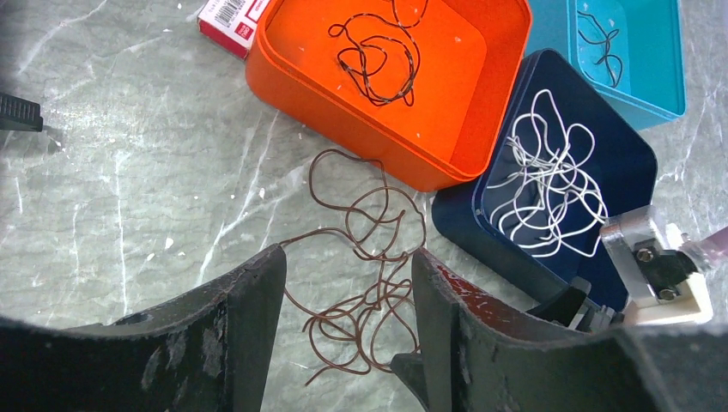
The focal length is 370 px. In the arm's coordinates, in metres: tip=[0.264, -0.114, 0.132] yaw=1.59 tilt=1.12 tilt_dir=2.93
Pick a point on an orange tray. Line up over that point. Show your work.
Orange tray: at (431, 139)
Going straight down, the gripper lands at: (278, 262)
Offset right in the picture ~ 0.126 m
Offset up in the picture ~ 0.110 m
Picture right, in the arm's axes = (cos(yaw), sin(yaw)) = (cos(1.59), sin(1.59)) = (-0.019, 1.000)
Picture up, in the arm's axes = (-sin(yaw), cos(yaw)) = (-1.000, -0.019)
Move = offset right * picture right + offset up * picture up = 0.126 * (-0.019, 1.000) + 0.110 * (-1.000, -0.019) = (-0.112, 0.124) m
New position = tip + move = (0.264, -0.114) + (-0.112, 0.124) = (0.152, 0.010) m
Distance to move = sqrt((-0.112)**2 + 0.124**2) = 0.167 m
Lined up to begin with (within 0.02 m)? 0.167 >= 0.02, so no
